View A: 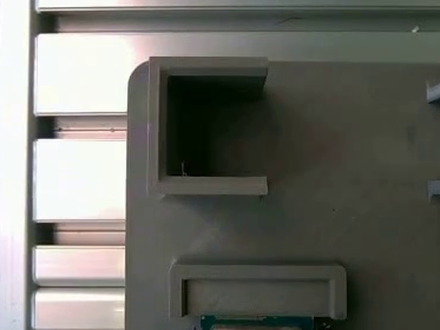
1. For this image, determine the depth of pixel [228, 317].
about 0.154 m
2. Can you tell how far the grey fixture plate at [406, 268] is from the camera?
about 0.163 m
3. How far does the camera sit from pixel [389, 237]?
about 0.164 m
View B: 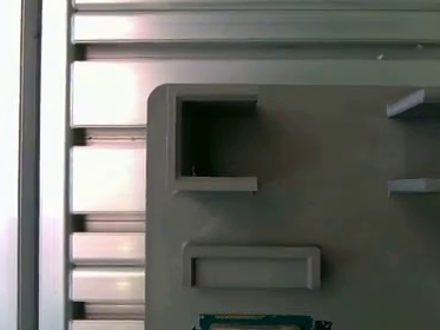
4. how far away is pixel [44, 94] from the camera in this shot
about 0.219 m
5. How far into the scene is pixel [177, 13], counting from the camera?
about 0.219 m
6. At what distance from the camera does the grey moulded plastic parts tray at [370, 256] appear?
about 0.205 m
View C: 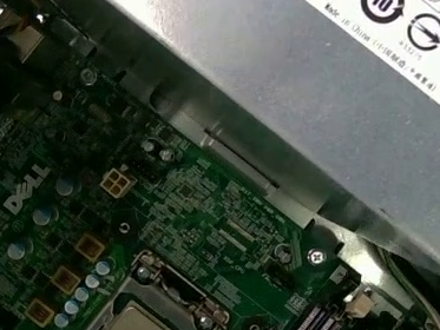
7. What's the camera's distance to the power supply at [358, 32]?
about 0.072 m
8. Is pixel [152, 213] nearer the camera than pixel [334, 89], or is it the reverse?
pixel [334, 89]
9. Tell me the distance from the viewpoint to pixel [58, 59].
about 0.212 m
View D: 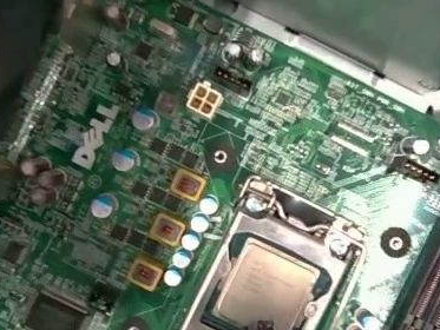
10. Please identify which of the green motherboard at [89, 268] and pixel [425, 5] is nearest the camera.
pixel [425, 5]
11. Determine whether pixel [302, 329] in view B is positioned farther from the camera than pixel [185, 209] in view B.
no
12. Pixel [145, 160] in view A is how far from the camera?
about 0.167 m
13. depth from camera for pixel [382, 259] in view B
about 0.205 m
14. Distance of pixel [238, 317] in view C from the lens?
about 0.213 m
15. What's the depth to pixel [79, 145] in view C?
about 0.215 m
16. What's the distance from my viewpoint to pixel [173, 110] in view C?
about 0.222 m
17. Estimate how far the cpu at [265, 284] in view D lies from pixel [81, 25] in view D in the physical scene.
about 0.114 m
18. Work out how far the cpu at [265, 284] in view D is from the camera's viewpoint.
about 0.173 m
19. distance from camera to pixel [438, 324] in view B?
about 0.203 m
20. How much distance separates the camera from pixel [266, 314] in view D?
about 0.174 m
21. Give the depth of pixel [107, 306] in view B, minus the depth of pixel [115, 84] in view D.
0.036 m
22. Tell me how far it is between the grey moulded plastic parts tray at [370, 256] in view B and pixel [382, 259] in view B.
about 0.005 m
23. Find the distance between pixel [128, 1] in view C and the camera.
about 0.073 m
